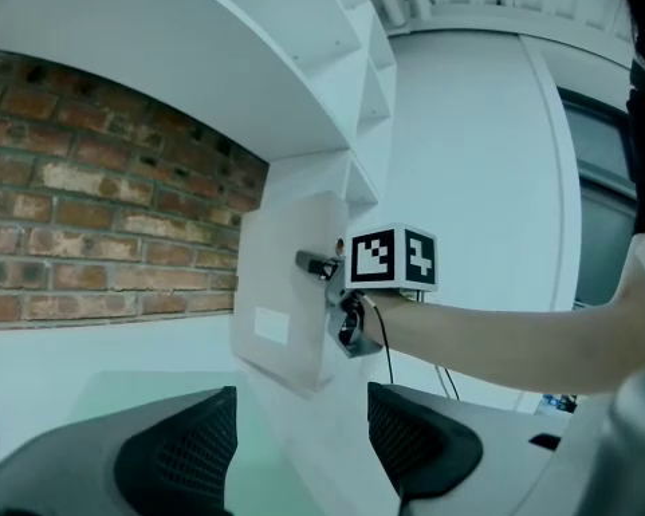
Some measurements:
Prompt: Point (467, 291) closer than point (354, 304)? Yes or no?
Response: no

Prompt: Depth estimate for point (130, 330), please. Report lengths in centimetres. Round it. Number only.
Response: 26

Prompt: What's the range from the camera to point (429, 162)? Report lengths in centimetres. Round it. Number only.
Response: 72

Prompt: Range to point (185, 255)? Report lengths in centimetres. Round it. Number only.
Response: 42

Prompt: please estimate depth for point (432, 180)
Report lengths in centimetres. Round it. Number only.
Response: 71

